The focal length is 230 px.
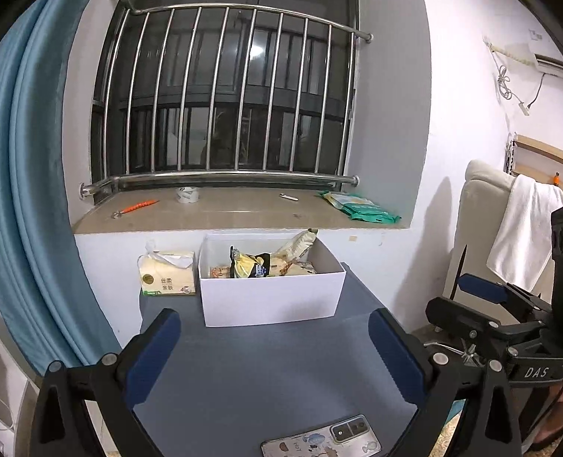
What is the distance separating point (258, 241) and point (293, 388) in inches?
14.61

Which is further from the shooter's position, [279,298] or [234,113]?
[234,113]

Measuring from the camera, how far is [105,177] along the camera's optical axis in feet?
2.437

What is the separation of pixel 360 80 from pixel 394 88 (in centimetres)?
30.1

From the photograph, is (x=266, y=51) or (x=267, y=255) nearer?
(x=267, y=255)

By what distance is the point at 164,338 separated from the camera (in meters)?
0.086

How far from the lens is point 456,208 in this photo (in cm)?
85.0

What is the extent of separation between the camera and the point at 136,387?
0.183 feet

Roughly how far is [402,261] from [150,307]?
905 mm

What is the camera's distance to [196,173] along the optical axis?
91.3cm

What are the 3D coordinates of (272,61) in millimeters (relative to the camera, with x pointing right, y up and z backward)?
(-37, 811, -890)

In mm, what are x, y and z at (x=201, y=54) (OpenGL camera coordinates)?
(-345, 790, -756)

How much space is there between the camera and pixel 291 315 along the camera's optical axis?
0.447 meters

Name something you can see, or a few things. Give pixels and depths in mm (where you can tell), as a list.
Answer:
- phone (321, 445)
- green packet (358, 207): 830 mm
- snack packets (260, 263): 480 mm
- tissue pack (168, 273): 457 mm
- windowsill (240, 215): 712 mm
- white box (271, 296): 414 mm

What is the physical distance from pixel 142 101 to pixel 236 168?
1.832ft

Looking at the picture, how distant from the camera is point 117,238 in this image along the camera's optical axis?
50.8 cm

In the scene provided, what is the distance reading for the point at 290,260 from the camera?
55.4 centimetres

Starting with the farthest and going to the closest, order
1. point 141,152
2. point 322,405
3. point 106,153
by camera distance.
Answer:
1. point 141,152
2. point 106,153
3. point 322,405
